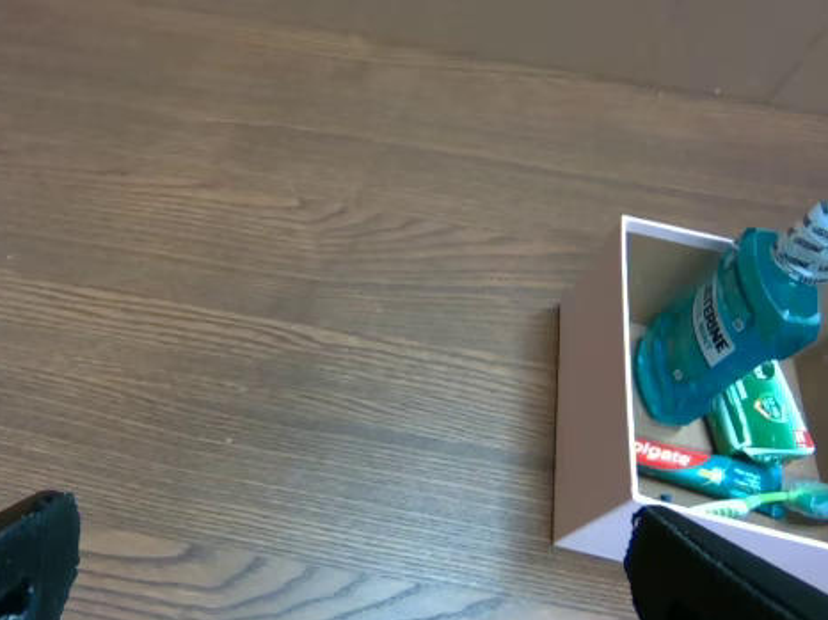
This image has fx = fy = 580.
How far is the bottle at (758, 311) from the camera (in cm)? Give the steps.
True size ≈ 6.2 cm
Edge pixels: (717, 269), (796, 350)
Apparent size = √((796 − 717)² + (350 − 269)²) = 113 px
Distance from the camera = focal length × true size ÷ apparent size = 580 × 6.2 ÷ 113 = 31.8 cm
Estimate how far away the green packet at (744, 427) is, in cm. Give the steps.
True size ≈ 6.1 cm
Edge pixels: (714, 441), (795, 405)
Apparent size = √((795 − 714)² + (441 − 405)²) = 89 px
Distance from the camera = focal length × true size ÷ apparent size = 580 × 6.1 ÷ 89 = 39.8 cm
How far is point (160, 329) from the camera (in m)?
0.407
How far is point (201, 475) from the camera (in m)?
0.355
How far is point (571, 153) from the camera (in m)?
0.545
